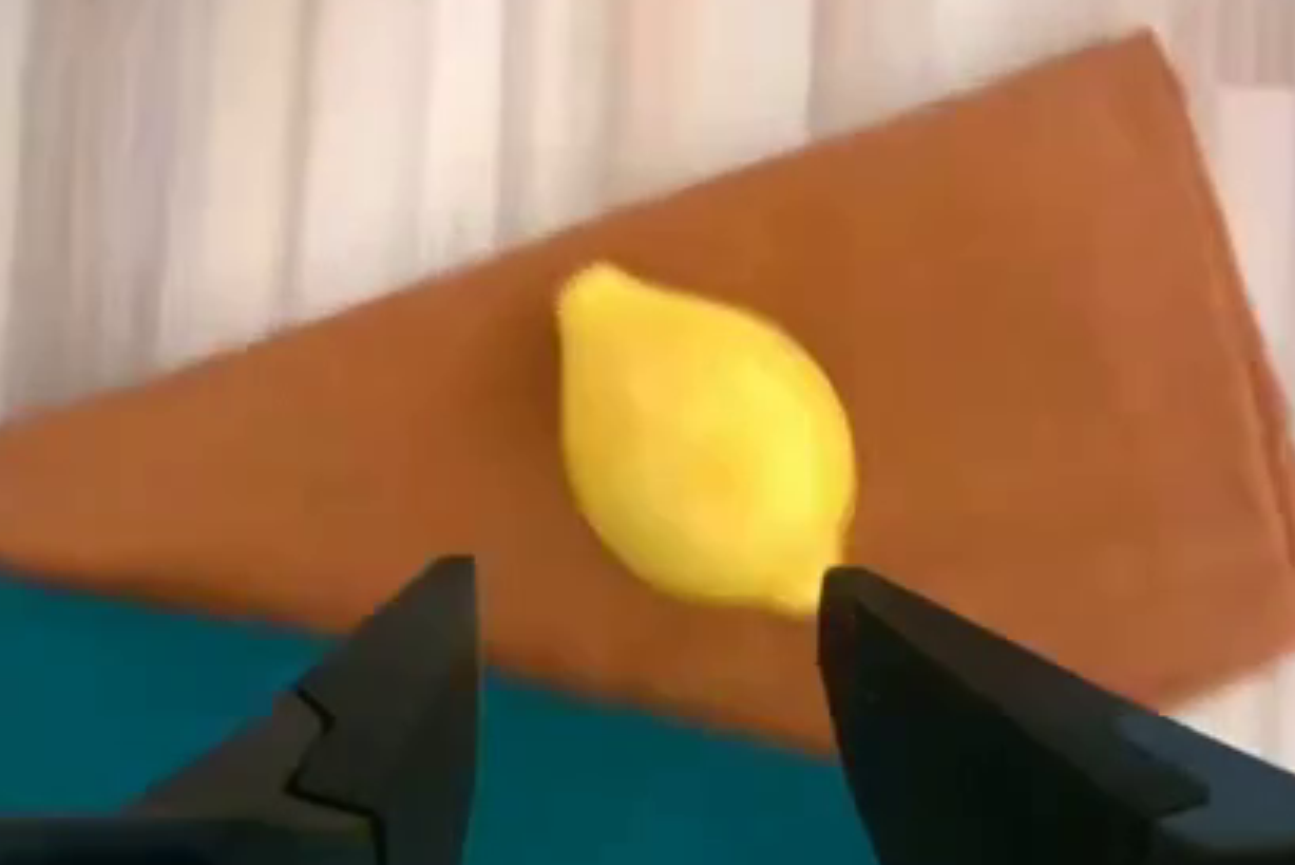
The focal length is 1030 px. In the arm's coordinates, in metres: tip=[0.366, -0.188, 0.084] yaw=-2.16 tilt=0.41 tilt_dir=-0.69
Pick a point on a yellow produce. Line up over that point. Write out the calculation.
Yellow produce: at (710, 442)
Spot straight below the gripper: (583, 561)
Offset right in the image ≈ 0.016 m
Offset up in the image ≈ 0.021 m
Image right, in the arm's axes = (cos(yaw), sin(yaw)) = (cos(-2.16), sin(-2.16)) = (-0.556, -0.831)
Image up, in the arm's axes = (-sin(yaw), cos(yaw)) = (0.831, -0.556)
Move = offset right × image right + offset up × image up = 0.016 × (-0.556, -0.831) + 0.021 × (0.831, -0.556) = (0.009, -0.025) m
Target = tip + move = (0.366, -0.188) + (0.009, -0.025) = (0.375, -0.213) m
Distance to move = √(0.009² + (-0.025)²) = 0.027 m
Lined up before moving (within 0.02 m)? 0.027 ≥ 0.02, so no
